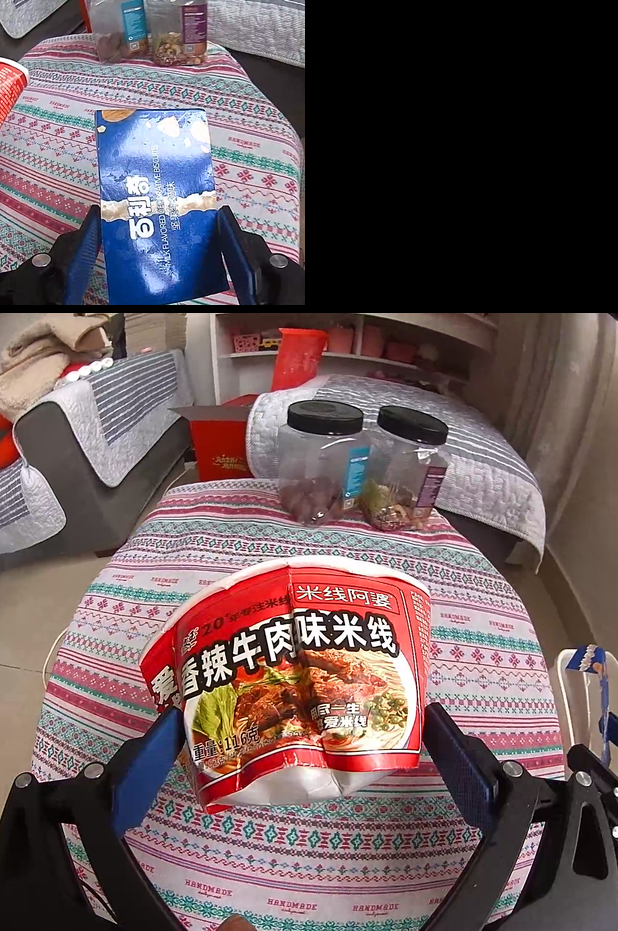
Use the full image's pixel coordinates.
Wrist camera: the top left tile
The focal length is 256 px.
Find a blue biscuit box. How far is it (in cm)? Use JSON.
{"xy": [157, 205], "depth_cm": 10.9}
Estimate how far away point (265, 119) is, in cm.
33.5
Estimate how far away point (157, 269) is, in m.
0.100
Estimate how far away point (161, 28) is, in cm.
38.2
